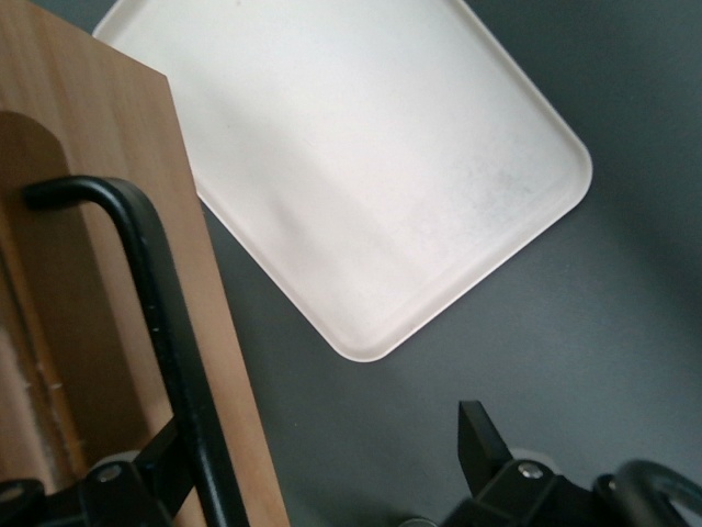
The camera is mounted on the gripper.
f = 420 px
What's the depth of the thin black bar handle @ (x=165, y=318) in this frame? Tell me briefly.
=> It's 11.3 cm away.
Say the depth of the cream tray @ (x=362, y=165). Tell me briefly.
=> Maybe 37.0 cm.
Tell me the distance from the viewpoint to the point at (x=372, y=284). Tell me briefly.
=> Approximately 38.8 cm.
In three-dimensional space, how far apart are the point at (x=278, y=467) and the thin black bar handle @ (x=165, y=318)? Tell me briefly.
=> It comes to 37.8 cm.
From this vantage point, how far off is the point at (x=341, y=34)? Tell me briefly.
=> The camera is 35.3 cm from the point at (x=341, y=34).
